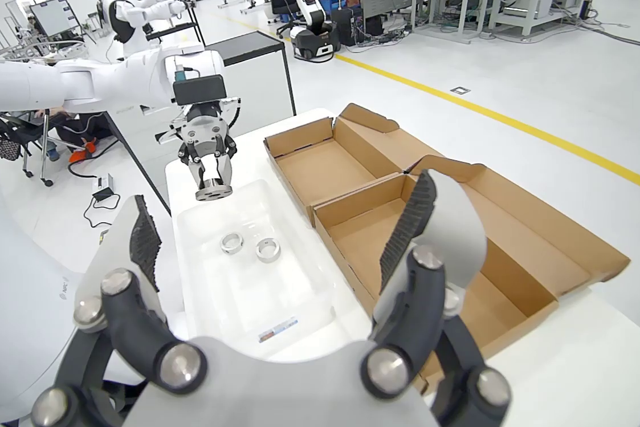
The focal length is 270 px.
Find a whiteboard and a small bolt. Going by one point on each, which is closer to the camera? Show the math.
Whiteboard: at (56, 16), depth ~ 406.0 cm
Small bolt: at (117, 280), depth ~ 7.5 cm
Comparison: 7.5 < 406.0
Closer to the camera: small bolt
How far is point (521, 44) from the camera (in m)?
2.90
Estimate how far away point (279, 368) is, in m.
0.06
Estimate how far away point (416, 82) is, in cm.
269.6
